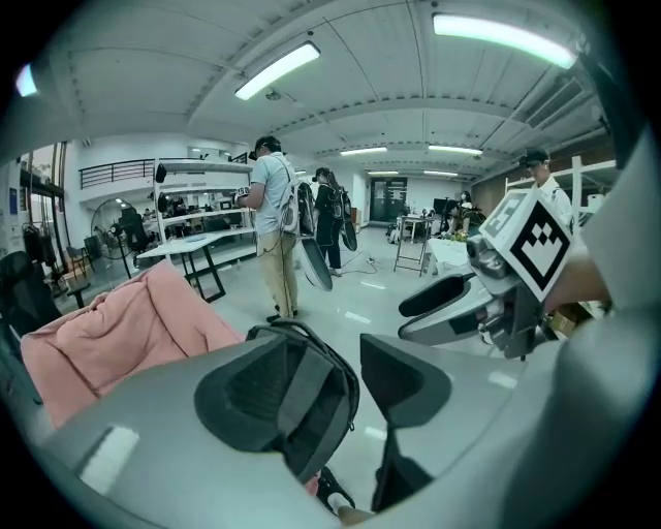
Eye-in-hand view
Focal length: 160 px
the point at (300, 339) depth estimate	33 cm.
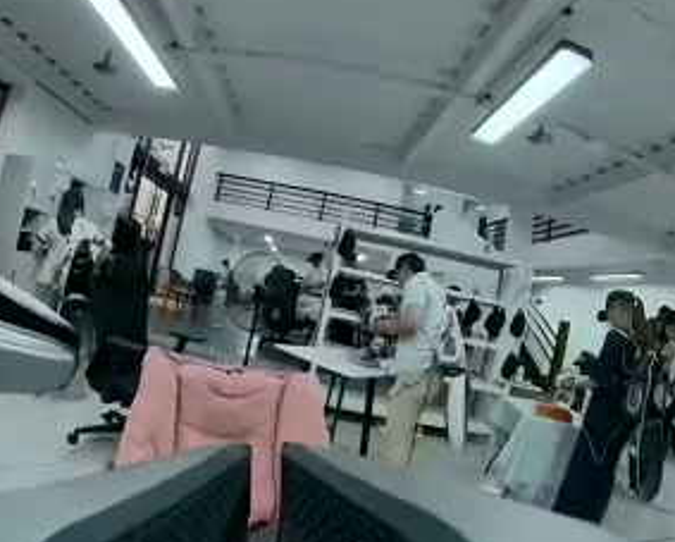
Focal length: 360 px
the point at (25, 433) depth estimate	155 cm.
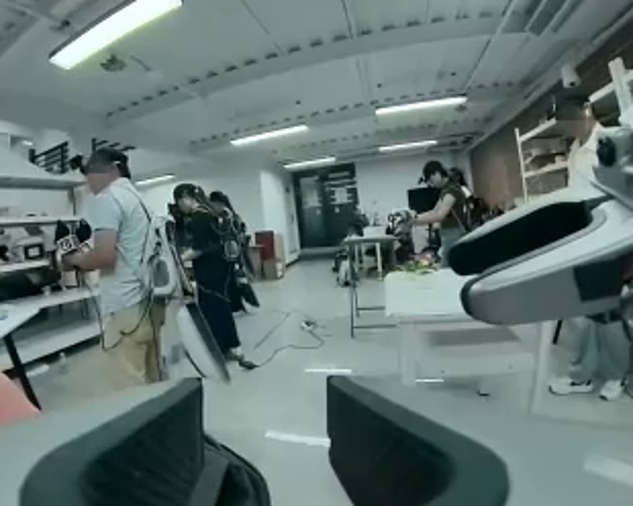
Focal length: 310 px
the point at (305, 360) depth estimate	256 cm.
